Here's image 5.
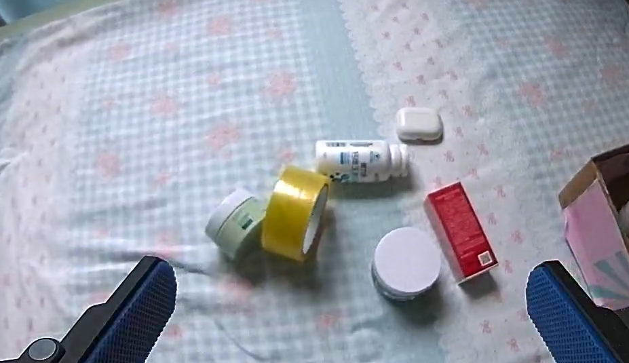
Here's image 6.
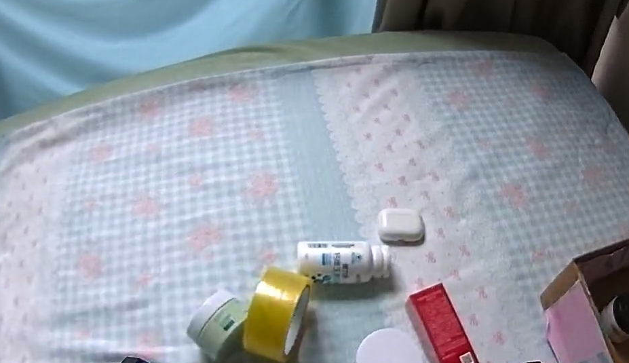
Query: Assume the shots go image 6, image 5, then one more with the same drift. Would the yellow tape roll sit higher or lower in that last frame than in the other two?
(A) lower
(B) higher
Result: B
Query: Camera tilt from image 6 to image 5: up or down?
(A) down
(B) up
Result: A
